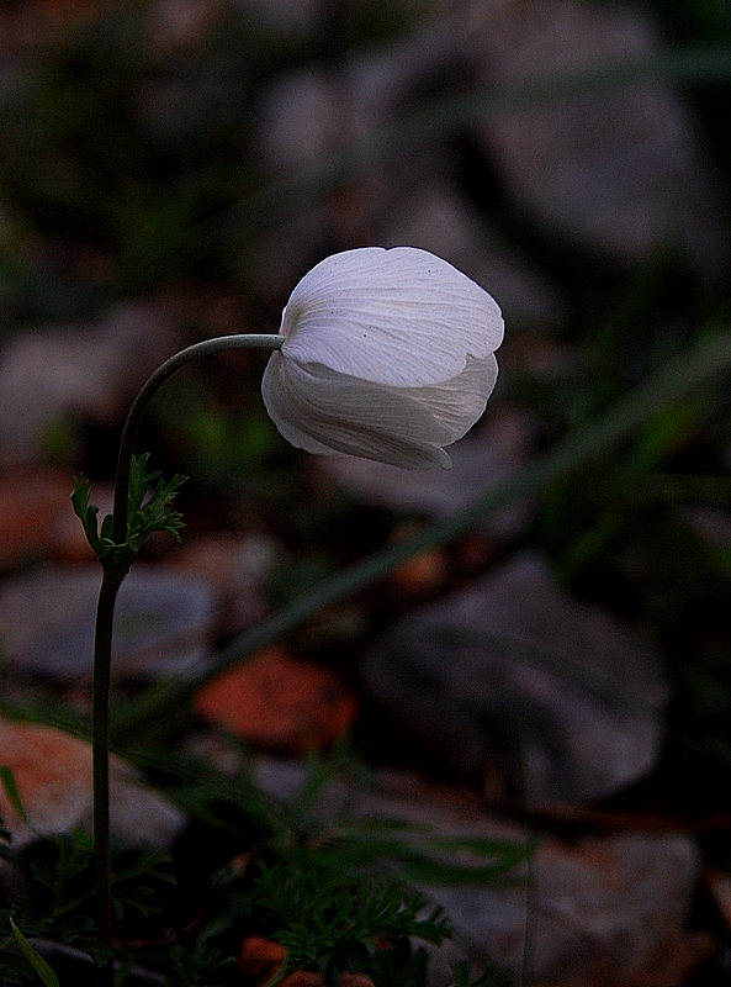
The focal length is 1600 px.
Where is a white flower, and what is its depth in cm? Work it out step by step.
Location: (382, 358)
Edges: (269, 410), (496, 304)
Apparent size = √((496 - 269)² + (410 - 304)²) = 251 px
Physical size ≈ 3.8 cm
Distance from the camera = focal length × physical size / apparent size = 1600 × 3.8 / 251 = 24.2 cm
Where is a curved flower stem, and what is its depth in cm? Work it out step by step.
Location: (107, 615)
Edges: (102, 985), (176, 353)
Apparent size = √((176 - 102)² + (985 - 353)²) = 636 px
Physical size ≈ 9.8 cm
Distance from the camera = focal length × physical size / apparent size = 1600 × 9.8 / 636 = 24.7 cm
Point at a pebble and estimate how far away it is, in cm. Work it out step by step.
Location: (280, 702)
Edges: (199, 693), (356, 711)
Apparent size = √((356 - 199)² + (711 - 693)²) = 158 px
Physical size ≈ 4.5 cm
Distance from the camera = focal length × physical size / apparent size = 1600 × 4.5 / 158 = 45.6 cm
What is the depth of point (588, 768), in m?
0.41
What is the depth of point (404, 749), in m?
0.44
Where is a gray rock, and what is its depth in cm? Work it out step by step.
Location: (524, 686)
Edges: (376, 642), (662, 730)
Apparent size = √((662 - 376)² + (730 - 642)²) = 299 px
Physical size ≈ 8.2 cm
Distance from the camera = focal length × physical size / apparent size = 1600 × 8.2 / 299 = 43.9 cm
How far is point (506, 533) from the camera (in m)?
0.55
